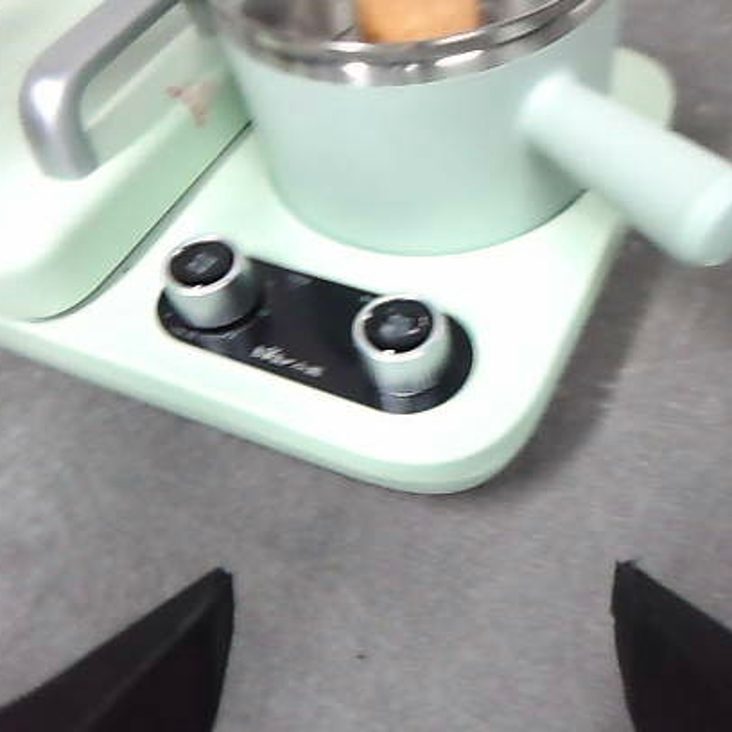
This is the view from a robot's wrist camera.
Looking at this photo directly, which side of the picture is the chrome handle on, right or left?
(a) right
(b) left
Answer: b
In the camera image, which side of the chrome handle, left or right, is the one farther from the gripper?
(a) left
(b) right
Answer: a
